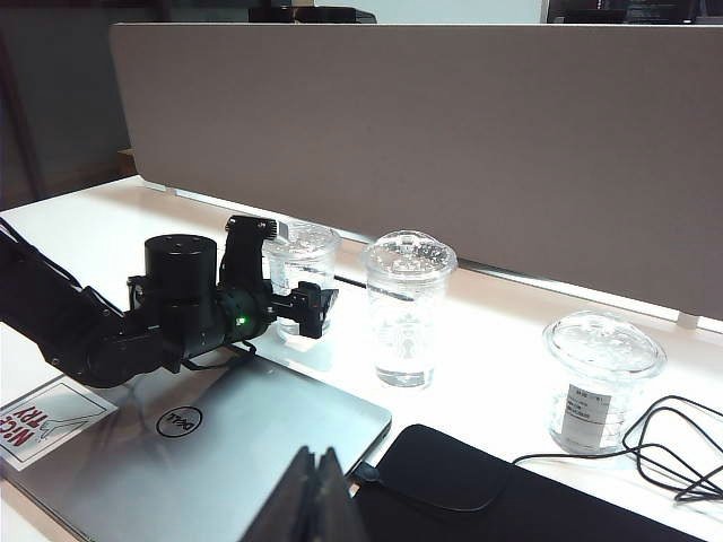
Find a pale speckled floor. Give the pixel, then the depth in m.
I can't answer that: there isn't a pale speckled floor in the photo.
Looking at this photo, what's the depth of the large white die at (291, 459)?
I can't spot any large white die.
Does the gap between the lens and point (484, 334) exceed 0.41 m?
yes
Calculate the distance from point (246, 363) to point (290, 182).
0.460 m
